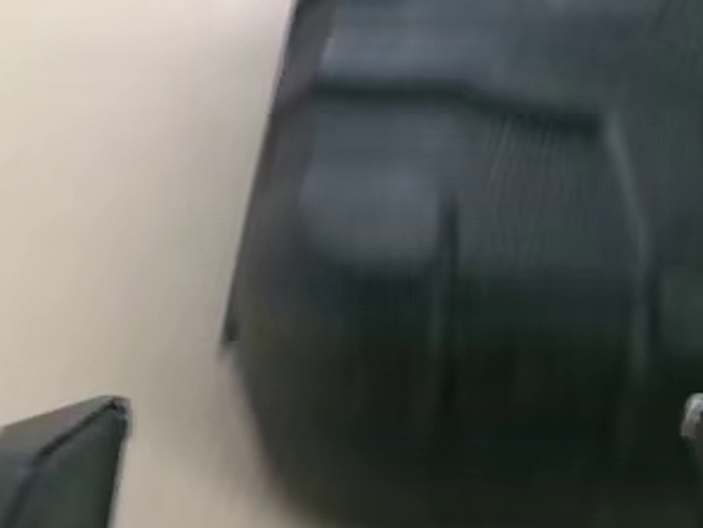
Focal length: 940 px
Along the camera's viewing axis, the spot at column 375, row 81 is 18 cm out.
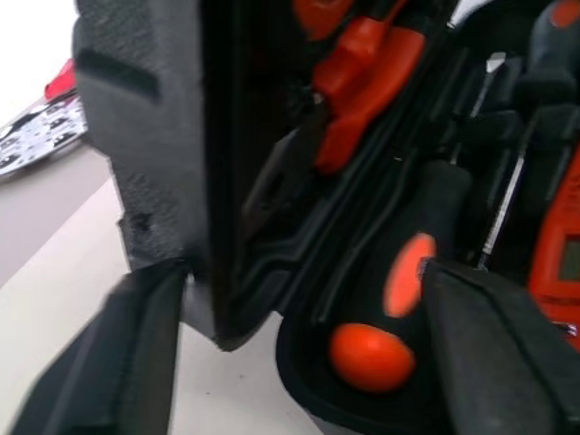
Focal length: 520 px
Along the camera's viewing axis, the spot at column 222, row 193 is 9 cm out.
